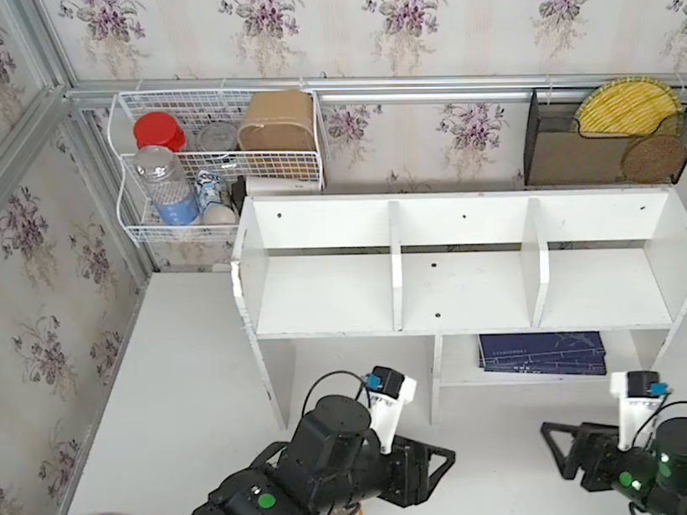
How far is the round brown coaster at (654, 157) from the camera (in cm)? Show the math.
Actual size: about 10.3 cm
Opposite edges: (622, 157), (685, 157)
Size in pixels = 685 - 622 = 63 px
Focal length: about 610 px
Distance from the camera = focal length * actual size / size in pixels = 610 * 10.3 / 63 = 99.7 cm
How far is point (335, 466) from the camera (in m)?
0.585
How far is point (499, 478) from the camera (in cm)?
94.4
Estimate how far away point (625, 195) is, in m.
0.822
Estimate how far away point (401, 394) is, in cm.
68.8
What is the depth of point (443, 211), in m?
0.828
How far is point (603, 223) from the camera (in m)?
0.858
